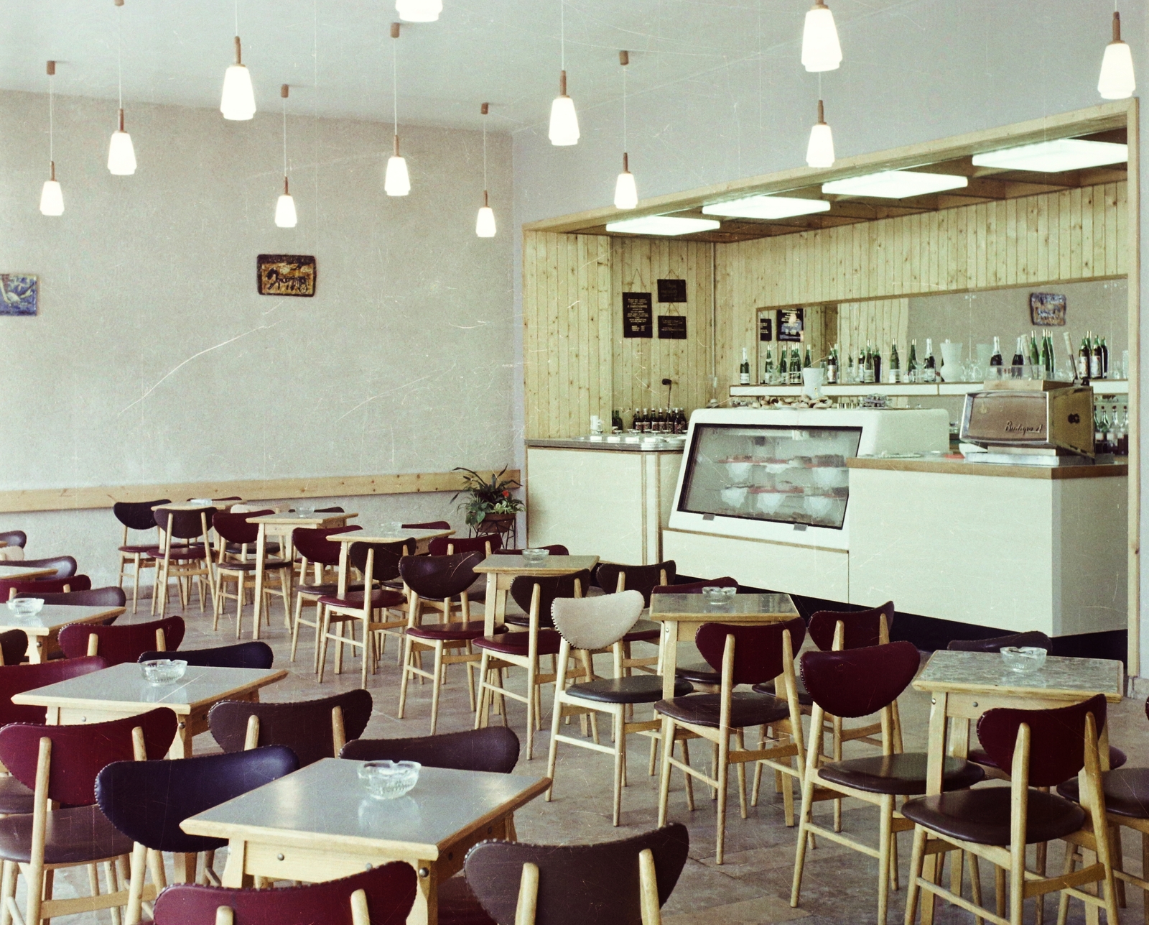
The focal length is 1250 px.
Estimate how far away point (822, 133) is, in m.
5.84
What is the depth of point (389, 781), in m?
2.64
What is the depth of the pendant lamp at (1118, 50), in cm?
502.0
